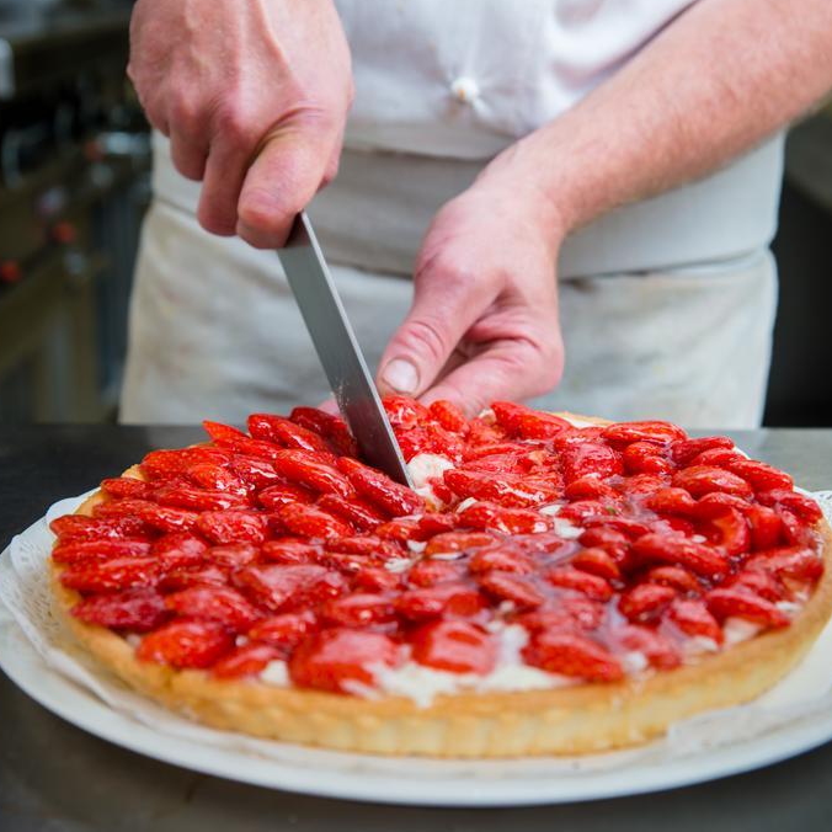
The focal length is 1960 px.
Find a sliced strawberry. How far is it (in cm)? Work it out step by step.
Pixel: (504, 488)
Endpoints: (443, 480), (559, 495)
Apparent size = √((559 - 443)² + (495 - 480)²) = 117 px
Real size ≈ 5.1 cm
Depth = focal length · real size / apparent size = 1960 · 5.1 / 117 = 85.4 cm
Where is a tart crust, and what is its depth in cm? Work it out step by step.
Pixel: (476, 712)
Endpoints: (92, 655), (804, 655)
Apparent size = 804 - 92 = 712 px
Real size ≈ 25.0 cm
Depth = focal length · real size / apparent size = 1960 · 25.0 / 712 = 68.8 cm
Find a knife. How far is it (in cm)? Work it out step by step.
Pixel: (340, 351)
Endpoints: (294, 219), (405, 484)
Apparent size = √((405 - 294)² + (484 - 219)²) = 287 px
Real size ≈ 12.9 cm
Depth = focal length · real size / apparent size = 1960 · 12.9 / 287 = 88.1 cm
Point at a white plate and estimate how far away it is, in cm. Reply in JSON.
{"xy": [432, 777], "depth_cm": 67.3}
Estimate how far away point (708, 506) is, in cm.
80.3
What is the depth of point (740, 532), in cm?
78.9
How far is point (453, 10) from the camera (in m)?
1.09
